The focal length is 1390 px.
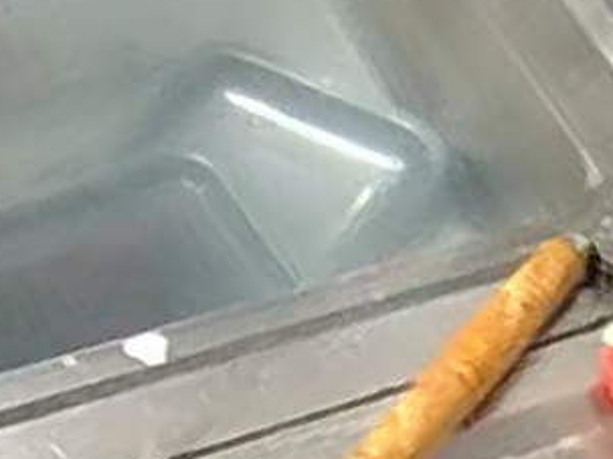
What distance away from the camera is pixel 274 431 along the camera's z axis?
0.593m

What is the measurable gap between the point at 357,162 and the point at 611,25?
0.636 ft

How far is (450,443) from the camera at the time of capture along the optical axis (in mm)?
597

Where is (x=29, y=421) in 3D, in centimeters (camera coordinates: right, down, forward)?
(-11.5, 8.0, 59.3)

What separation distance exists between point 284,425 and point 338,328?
0.196 ft

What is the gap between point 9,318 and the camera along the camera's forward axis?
830 millimetres

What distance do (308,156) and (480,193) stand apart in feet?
0.386

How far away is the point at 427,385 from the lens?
1.912 feet

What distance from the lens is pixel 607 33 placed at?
0.922 m

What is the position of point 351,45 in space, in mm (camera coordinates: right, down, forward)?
(36, -147, 1111)

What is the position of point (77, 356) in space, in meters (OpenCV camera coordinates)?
(-0.101, 0.056, 0.627)

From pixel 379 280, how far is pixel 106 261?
9.40 inches

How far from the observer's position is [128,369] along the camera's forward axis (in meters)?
0.623

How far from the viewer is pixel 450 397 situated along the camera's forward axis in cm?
57.5

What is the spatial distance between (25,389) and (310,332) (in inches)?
5.00

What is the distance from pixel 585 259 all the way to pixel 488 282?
4.7 cm

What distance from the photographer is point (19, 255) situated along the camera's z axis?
83.3 cm

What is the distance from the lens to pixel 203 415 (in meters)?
0.597
